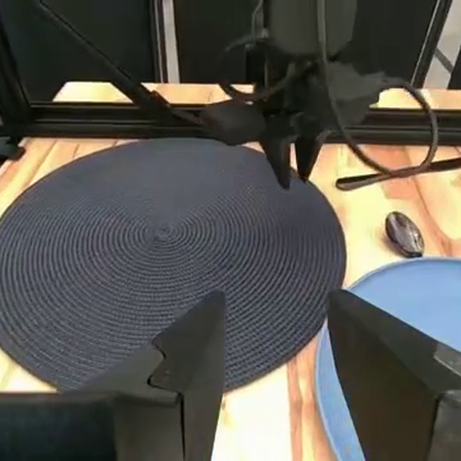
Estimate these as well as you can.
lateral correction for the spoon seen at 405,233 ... Right
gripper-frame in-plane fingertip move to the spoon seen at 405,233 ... Right 16.2 cm; down 9.6 cm
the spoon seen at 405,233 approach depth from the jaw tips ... 30.9 cm
